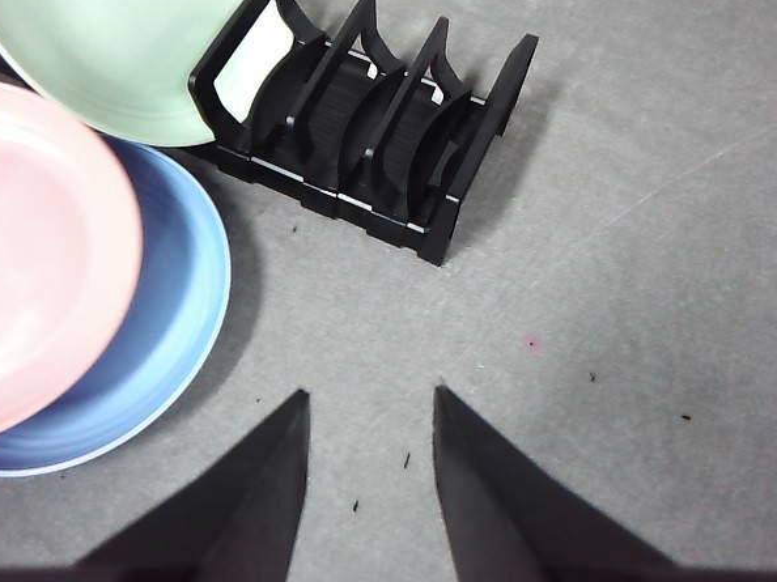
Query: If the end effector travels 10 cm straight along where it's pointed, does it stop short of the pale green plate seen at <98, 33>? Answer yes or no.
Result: Yes
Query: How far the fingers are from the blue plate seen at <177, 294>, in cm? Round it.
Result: Approx. 25 cm
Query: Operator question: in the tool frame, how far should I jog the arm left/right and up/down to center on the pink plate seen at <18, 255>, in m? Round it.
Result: 0.21 m to the left; 0.05 m down
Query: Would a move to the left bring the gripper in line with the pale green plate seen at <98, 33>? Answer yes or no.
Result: Yes
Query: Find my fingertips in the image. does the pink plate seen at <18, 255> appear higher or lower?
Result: Higher
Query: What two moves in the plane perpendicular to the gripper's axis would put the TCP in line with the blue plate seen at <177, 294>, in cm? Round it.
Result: 11 cm to the left; 7 cm down
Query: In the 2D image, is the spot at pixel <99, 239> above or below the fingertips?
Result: Above
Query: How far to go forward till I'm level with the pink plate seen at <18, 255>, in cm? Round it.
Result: Approx. 23 cm
